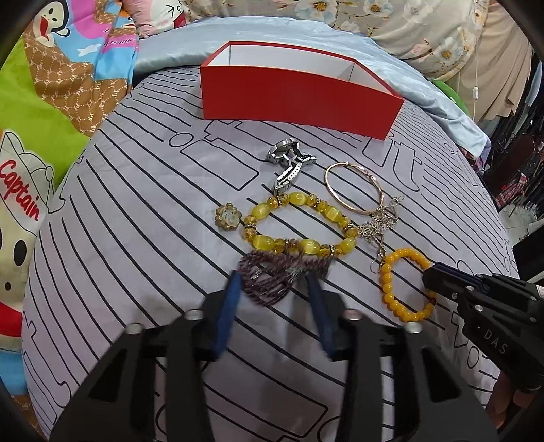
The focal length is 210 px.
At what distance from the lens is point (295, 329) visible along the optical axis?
4.47 inches

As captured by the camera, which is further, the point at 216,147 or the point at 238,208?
the point at 216,147

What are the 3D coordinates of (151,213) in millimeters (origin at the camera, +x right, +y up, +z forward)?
(-92, 6, 141)

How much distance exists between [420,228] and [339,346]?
0.161 meters

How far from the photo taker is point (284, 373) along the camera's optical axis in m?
0.098

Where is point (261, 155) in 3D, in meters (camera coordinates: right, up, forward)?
(-0.009, 0.060, 0.185)

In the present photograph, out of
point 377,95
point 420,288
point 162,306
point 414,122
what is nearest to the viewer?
point 162,306

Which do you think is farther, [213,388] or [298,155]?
[298,155]

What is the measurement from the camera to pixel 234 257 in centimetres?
13.5

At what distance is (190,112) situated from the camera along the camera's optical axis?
0.709 ft

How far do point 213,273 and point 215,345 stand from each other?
6.6cm

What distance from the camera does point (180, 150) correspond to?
17.8 cm

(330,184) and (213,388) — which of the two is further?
(330,184)

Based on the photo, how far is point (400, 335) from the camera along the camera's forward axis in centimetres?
6.3

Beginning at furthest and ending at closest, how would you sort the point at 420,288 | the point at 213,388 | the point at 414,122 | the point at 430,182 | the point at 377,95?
the point at 414,122
the point at 430,182
the point at 377,95
the point at 420,288
the point at 213,388

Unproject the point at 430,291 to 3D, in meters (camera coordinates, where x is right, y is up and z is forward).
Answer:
(0.134, -0.060, 0.133)

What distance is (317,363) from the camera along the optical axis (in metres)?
0.102

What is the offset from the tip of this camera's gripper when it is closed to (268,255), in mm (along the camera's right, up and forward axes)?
(-2, 13, 2)

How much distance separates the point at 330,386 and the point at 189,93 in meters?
0.355

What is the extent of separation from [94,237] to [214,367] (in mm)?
132

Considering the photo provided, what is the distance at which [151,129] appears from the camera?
0.633ft

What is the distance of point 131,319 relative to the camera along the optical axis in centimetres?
10.1

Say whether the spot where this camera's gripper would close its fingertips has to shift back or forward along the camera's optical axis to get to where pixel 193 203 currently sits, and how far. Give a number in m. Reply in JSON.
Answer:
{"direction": "forward", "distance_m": 0.020}

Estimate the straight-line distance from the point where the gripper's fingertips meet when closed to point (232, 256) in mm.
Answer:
29

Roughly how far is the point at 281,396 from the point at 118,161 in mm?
239

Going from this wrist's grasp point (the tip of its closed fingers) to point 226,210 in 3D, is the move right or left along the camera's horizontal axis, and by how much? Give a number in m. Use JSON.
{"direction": "left", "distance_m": 0.032}

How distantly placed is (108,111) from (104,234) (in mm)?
305
